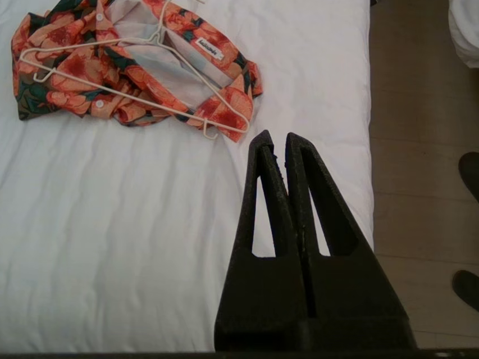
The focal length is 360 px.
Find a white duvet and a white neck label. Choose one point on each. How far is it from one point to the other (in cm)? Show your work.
White duvet: pixel (68, 212), depth ≈ 51.9 cm
White neck label: pixel (202, 42), depth ≈ 60.4 cm
Gap across the image ≈ 32.8 cm
Depth gap = 60.4 − 51.9 = 8.5 cm
Straight-line distance = √(gap across the image² + depth gap²) = √(32.8² + 8.5²) = 33.9 cm
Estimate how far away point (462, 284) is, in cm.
101.6
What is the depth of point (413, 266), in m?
1.048
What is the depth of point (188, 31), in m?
0.610
